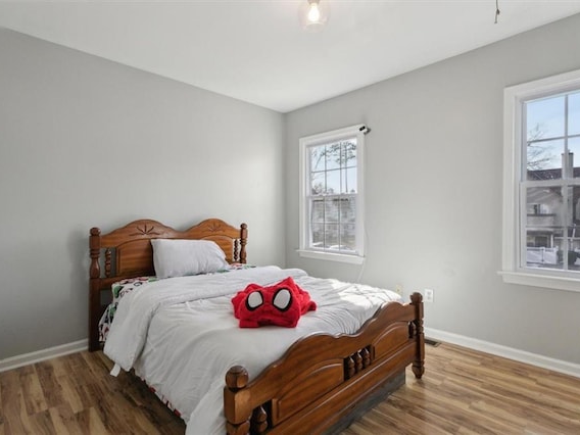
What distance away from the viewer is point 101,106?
296cm

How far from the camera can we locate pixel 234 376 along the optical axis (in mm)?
1246

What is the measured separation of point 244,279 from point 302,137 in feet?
7.48

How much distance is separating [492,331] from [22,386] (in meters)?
3.53

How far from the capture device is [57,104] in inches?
107

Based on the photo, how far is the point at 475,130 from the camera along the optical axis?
9.53ft

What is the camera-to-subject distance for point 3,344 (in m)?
2.48

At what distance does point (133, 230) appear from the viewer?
10.0ft

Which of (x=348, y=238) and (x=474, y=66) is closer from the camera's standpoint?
(x=474, y=66)

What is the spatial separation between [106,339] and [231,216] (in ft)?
6.15

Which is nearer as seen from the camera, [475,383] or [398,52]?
[475,383]

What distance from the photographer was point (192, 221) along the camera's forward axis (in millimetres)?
3596

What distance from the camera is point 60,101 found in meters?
2.74

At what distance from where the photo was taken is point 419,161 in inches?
128

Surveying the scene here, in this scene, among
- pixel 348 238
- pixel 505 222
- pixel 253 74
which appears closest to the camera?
pixel 505 222

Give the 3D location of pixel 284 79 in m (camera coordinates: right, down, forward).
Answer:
(-0.06, -1.41, 3.43)

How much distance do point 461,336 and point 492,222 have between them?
1.04 metres

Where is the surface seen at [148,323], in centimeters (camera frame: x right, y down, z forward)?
(-85, 64, 201)

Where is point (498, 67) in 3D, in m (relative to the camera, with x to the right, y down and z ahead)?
(1.69, -1.21, 2.77)

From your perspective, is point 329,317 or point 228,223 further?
point 228,223

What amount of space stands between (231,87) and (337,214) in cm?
187

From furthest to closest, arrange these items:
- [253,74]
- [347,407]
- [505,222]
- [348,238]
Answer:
[348,238] → [253,74] → [505,222] → [347,407]

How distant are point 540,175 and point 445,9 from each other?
56.5 inches
